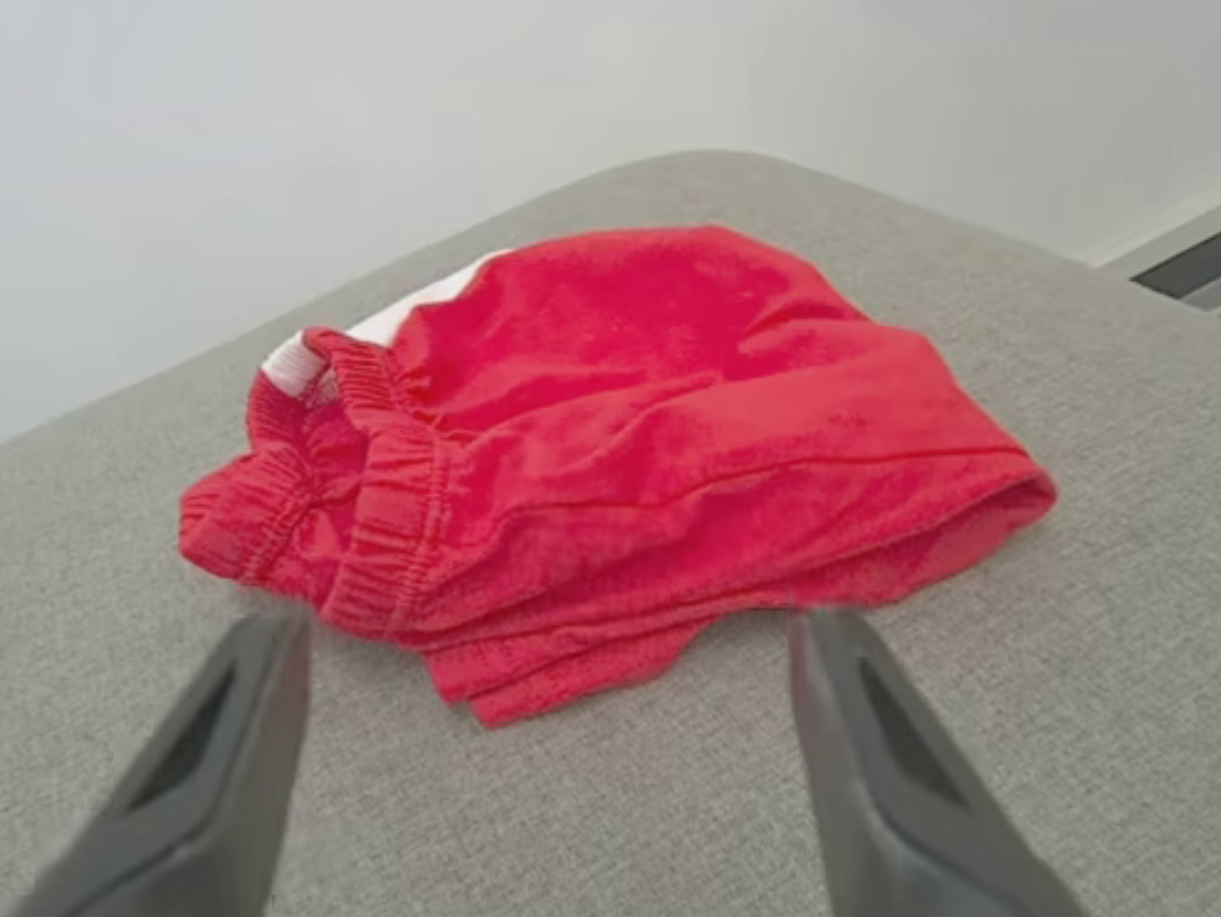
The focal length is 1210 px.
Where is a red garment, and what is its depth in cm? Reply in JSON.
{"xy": [638, 448], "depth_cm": 26.0}
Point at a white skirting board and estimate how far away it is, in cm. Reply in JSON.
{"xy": [1187, 231], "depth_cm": 90.0}
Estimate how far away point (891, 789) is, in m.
0.09
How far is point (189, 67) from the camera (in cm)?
57.6
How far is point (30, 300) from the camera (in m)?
0.59
